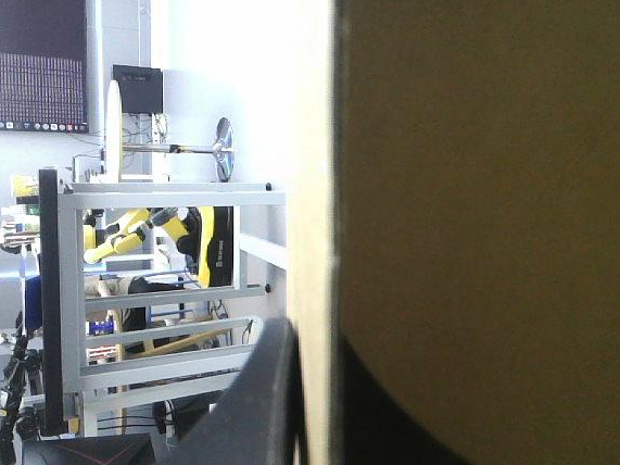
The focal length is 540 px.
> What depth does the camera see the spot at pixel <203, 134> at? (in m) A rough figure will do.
4.0
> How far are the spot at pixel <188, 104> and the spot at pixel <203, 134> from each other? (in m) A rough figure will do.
0.4
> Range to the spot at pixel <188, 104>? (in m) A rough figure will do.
4.3
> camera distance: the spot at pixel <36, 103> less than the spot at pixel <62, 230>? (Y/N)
N
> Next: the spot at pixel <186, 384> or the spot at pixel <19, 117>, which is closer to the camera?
spot at pixel <186, 384>
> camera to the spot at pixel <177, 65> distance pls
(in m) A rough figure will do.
4.5
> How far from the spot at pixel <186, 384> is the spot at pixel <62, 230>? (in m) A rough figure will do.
0.7
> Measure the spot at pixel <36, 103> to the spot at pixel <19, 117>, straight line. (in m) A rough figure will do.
0.2
